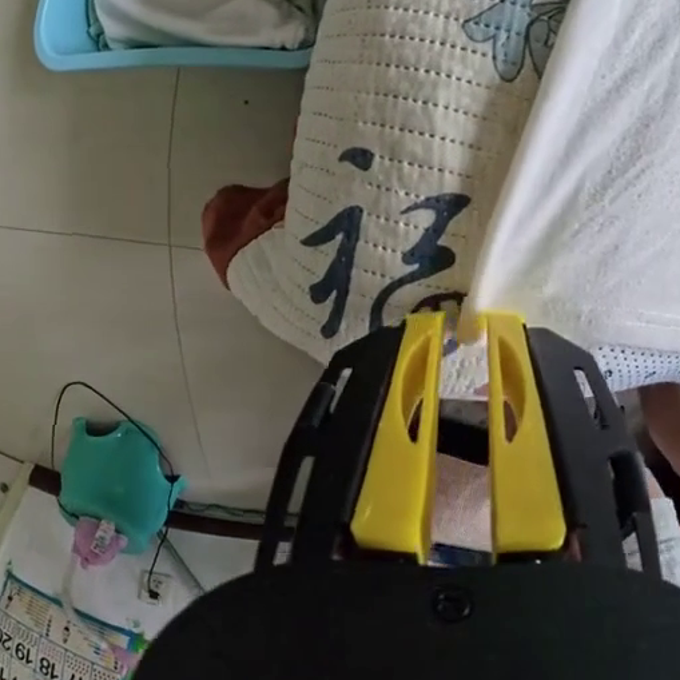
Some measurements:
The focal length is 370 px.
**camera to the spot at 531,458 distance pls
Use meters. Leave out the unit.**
0.07

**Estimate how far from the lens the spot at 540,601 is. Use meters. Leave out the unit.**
0.04

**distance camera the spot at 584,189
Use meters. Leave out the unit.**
0.12

